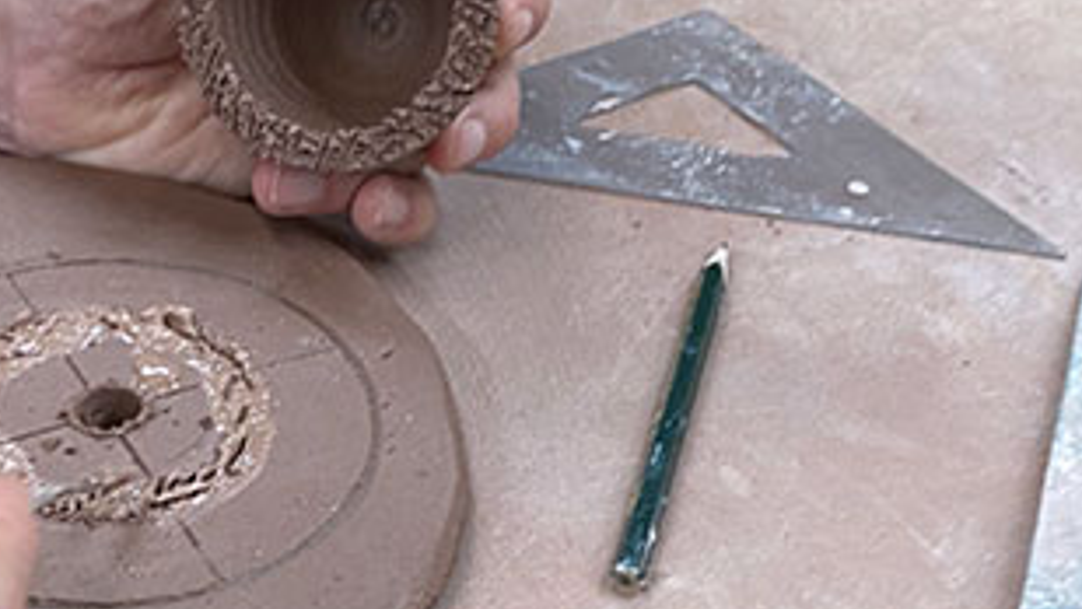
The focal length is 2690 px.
* **estimated depth of the green pencil:** 0.66m
* **distance camera to point 635,264:** 0.72m
* **the metal triangle ruler at 726,176 depth from viewpoint:** 0.75m
* **point 117,180 vs point 180,519 farther:** Point 117,180
